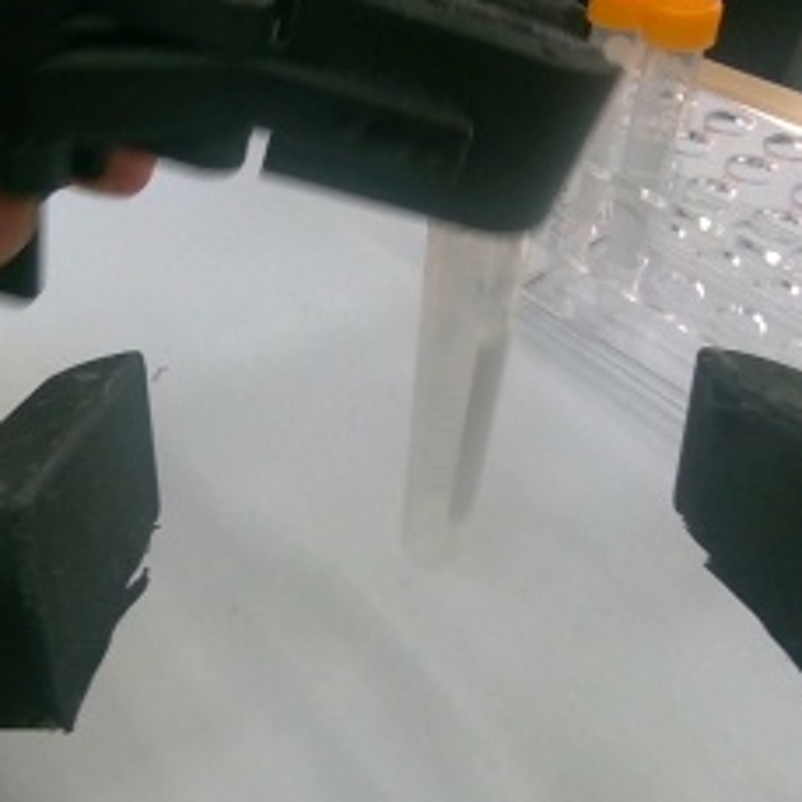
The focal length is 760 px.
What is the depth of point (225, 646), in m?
0.212
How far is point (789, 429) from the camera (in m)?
0.084
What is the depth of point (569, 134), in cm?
9.2
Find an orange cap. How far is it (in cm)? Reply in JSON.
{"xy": [681, 22], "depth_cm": 21.4}
